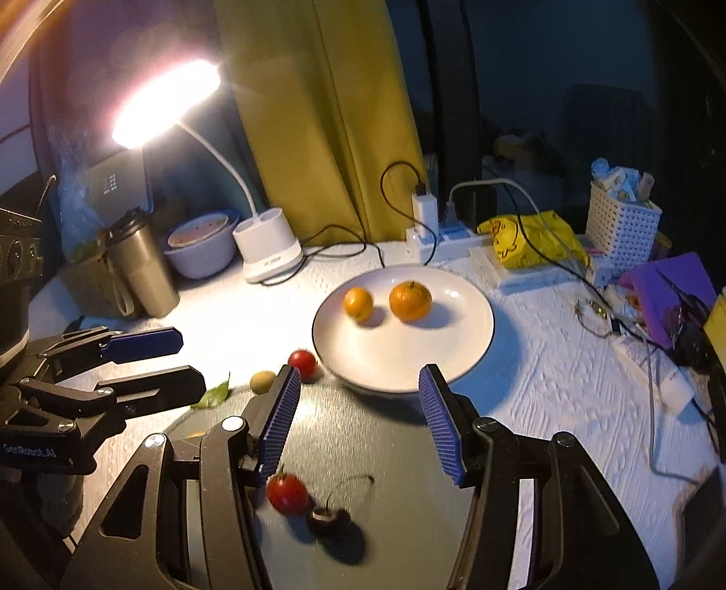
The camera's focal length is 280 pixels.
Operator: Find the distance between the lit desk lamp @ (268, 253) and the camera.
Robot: about 43.6 cm
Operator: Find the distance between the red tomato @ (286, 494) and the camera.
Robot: about 14.3 cm
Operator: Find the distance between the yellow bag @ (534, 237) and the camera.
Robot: about 28.1 cm
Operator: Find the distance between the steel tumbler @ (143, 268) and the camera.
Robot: about 31.5 cm
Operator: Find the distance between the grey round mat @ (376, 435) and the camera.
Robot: about 19.9 cm
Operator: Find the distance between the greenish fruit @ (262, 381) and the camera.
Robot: about 23.1 cm
